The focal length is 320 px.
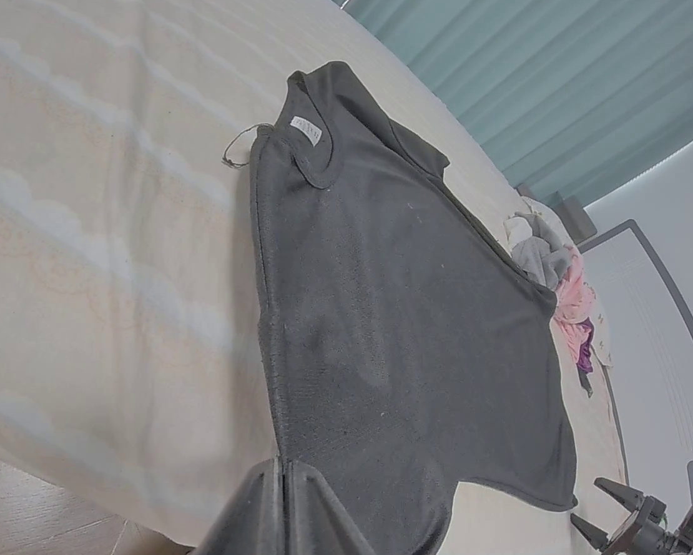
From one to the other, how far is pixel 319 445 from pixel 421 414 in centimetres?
8.9

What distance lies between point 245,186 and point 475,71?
5.568 feet

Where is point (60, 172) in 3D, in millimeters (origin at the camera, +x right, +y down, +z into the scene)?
(-129, -52, 111)

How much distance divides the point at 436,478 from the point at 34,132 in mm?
303

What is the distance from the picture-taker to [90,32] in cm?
15.9

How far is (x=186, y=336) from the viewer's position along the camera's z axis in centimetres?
12.5

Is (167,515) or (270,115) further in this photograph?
(270,115)

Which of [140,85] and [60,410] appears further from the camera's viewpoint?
[140,85]

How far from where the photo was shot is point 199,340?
0.128m

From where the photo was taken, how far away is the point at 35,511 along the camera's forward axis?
0.784 ft

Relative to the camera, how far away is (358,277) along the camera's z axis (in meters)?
0.213

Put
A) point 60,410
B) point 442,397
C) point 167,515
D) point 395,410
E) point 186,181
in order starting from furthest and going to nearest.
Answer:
point 442,397 > point 395,410 > point 186,181 > point 167,515 > point 60,410

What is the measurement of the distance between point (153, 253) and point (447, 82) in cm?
175.2

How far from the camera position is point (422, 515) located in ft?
0.536

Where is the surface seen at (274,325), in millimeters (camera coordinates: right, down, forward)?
(-34, 23, 148)

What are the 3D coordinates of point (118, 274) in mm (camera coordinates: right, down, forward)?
(-94, -3, 114)

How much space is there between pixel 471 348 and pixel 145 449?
26.9cm

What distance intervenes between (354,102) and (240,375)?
0.316 m

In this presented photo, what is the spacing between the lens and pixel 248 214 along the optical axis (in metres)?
0.183

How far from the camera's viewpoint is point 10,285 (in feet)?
0.263

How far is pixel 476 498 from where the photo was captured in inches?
8.71

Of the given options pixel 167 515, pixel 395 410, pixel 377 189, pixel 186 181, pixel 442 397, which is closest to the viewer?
pixel 167 515

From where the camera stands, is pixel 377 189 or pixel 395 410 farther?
pixel 377 189
